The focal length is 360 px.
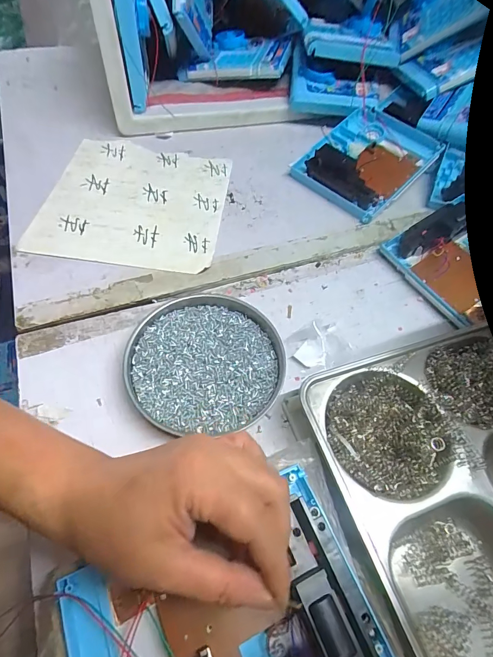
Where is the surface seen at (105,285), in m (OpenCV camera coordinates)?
(-0.145, -0.044, 0.368)

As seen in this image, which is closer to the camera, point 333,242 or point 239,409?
point 239,409

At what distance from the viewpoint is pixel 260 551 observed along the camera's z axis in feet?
0.571

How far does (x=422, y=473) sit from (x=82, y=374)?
29.0cm

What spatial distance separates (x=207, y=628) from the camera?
20.6 cm

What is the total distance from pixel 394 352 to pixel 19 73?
0.718 metres

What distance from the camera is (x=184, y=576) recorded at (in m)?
0.172

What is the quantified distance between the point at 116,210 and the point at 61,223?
63 mm

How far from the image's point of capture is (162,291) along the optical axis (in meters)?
0.372

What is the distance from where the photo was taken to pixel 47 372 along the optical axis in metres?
0.319

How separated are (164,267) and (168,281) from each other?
0.019 meters

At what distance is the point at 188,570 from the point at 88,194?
16.68 inches

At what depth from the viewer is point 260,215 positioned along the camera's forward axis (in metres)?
0.446

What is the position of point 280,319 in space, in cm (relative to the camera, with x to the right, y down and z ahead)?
(3.6, -0.9, 37.1)

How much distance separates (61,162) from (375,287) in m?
0.435

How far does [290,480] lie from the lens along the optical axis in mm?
250

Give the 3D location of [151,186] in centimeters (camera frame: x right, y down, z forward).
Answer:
(-12.1, -18.0, 45.5)

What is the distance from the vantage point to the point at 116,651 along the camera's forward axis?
0.651 feet

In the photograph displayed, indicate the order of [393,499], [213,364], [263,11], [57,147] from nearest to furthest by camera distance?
[393,499], [213,364], [57,147], [263,11]

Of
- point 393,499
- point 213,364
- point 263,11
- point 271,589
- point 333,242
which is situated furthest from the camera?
point 263,11

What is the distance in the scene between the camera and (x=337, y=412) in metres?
0.284

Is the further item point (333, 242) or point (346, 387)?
point (333, 242)

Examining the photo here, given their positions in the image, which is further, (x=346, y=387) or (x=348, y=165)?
(x=348, y=165)
